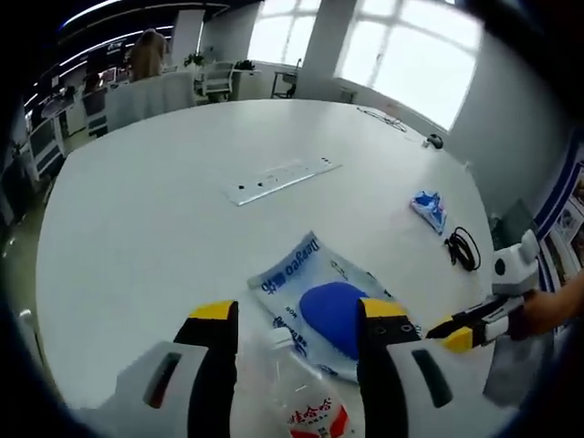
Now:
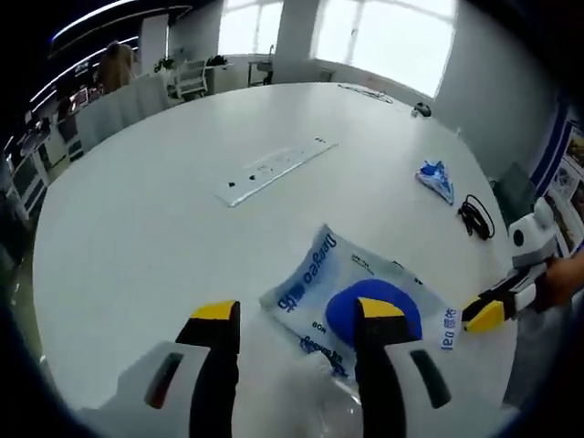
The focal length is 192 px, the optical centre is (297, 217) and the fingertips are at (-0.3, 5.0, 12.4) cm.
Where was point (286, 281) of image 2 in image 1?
[270, 269]
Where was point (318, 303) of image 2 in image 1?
[295, 293]
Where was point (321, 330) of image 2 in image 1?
[293, 315]
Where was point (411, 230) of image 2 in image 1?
[393, 250]
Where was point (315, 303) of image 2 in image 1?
[292, 292]
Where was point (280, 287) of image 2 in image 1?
[265, 274]
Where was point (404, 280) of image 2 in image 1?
[374, 290]
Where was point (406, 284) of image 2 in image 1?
[375, 293]
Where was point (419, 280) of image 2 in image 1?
[388, 293]
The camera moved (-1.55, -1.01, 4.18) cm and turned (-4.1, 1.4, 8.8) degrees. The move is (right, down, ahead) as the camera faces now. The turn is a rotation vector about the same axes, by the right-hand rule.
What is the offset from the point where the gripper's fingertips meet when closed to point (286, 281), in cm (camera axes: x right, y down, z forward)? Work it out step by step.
Match in image 1: (270, 269)
Lens distortion: small
Corrected for the turn = (270, 269) rotated by (4.1, -1.4, -8.8) degrees = (273, 258)
Shift in y = 258 - 281 = -23 px
Pixels from centre = 258 - 217 = 41 px
Depth = (focal length × move down - pixels from centre × move ahead) / shift = (192 × (-1.01) - 41 × 4.18) / (-23) = (-193.92 - 171.38) / (-23) = -365.3 / (-23) = 15.9 cm
Right of the camera ≈ -1.0 cm
Down from the camera ≈ 5.6 cm
Offset = (right, down, depth) - fingertips = (-1.0, 5.6, 15.9) - (-0.3, 5.0, 12.4) = (-0.7, 0.6, 3.5) cm
Between the fingers? no
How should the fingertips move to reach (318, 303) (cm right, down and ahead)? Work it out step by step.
Match in image 1: (295, 293)
Lens distortion: small
Corrected for the turn = (295, 293) rotated by (4.1, -1.4, -8.8) degrees = (301, 277)
Shift in y = 277 - 303 = -26 px
Pixels from centre = 277 - 217 = 60 px
Depth = (focal length × move down - pixels from centre × move ahead) / shift = (192 × (-1.01) - 60 × 4.18) / (-26) = (-193.92 - 250.8) / (-26) = -444.72 / (-26) = 17.1 cm
Right of the camera ≈ 2.1 cm
Down from the camera ≈ 8.3 cm
Offset = (right, down, depth) - fingertips = (2.1, 8.3, 17.1) - (-0.3, 5.0, 12.4) = (2.4, 3.3, 4.7) cm
Between the fingers? no
